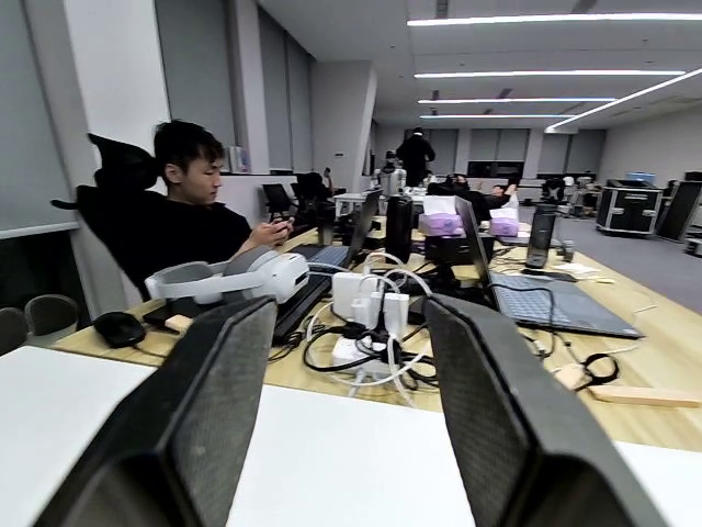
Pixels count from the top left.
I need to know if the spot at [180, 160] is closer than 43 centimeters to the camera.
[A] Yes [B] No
[B] No

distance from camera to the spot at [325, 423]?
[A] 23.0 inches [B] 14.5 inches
[B] 14.5 inches

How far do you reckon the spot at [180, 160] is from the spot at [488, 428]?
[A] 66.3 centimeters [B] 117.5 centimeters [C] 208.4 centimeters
[B] 117.5 centimeters

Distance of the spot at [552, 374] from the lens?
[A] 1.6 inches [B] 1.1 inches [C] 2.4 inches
[C] 2.4 inches

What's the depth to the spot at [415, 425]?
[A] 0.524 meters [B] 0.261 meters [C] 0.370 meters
[C] 0.370 meters

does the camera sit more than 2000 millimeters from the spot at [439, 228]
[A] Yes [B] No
[B] No

